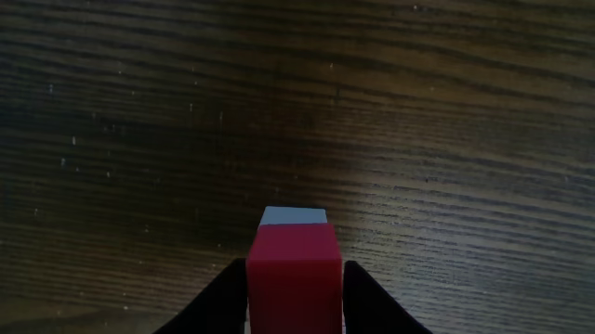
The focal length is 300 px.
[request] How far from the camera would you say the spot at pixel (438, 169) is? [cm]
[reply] I'd say 12.7cm.
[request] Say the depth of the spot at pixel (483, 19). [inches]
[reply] Around 4.6in.
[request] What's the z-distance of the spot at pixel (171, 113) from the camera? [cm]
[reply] About 12.6cm from the camera.
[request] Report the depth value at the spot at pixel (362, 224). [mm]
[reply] Approximately 132mm.
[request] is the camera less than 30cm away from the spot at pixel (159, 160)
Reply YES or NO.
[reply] YES
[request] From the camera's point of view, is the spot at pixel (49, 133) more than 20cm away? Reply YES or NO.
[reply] NO
